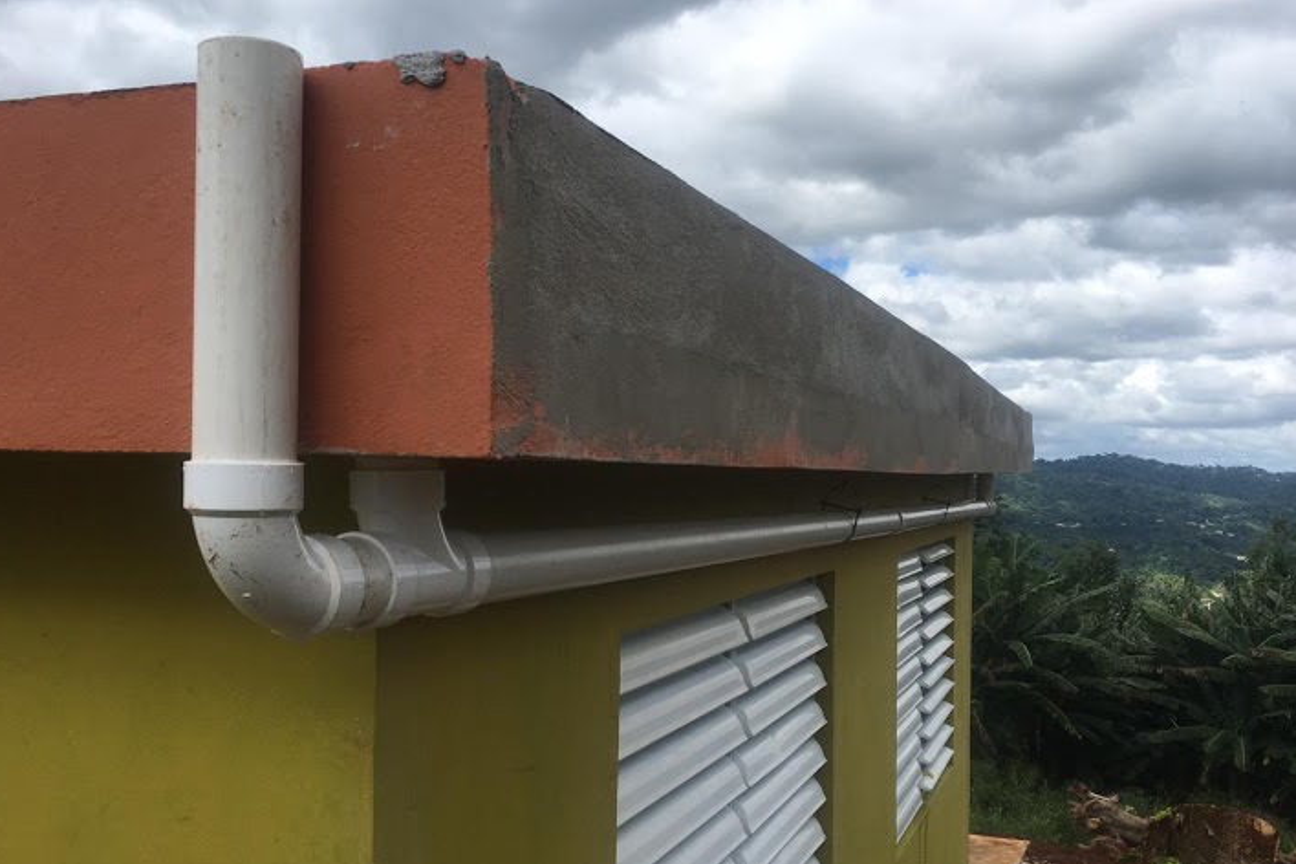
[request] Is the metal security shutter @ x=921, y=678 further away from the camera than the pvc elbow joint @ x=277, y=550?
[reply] Yep.
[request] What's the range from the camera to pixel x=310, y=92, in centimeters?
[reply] Approximately 187.0 centimeters.
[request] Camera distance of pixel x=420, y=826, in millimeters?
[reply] Approximately 2079 millimeters.
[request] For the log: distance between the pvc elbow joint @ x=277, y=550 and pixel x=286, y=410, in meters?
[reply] Approximately 0.159 meters.
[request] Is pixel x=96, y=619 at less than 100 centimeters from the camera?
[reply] Nope.
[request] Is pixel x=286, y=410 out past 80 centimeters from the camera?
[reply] Yep.
